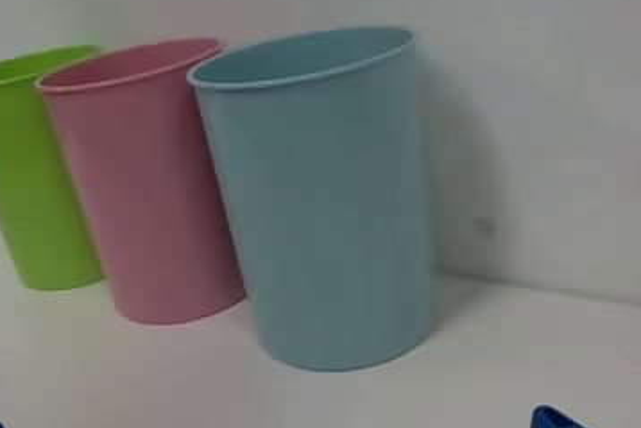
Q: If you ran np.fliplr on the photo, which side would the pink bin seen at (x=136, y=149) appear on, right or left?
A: right
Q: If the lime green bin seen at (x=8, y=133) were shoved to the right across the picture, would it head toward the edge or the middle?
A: the middle
